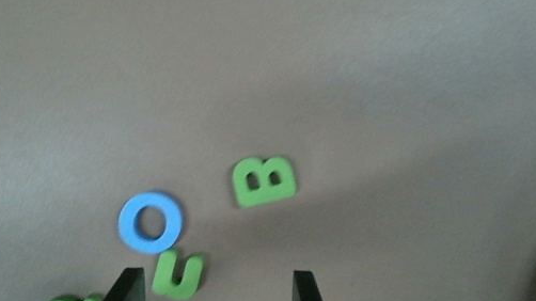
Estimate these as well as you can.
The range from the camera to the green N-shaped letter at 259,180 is 22.1 cm.
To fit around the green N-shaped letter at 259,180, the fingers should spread 3.2 cm.
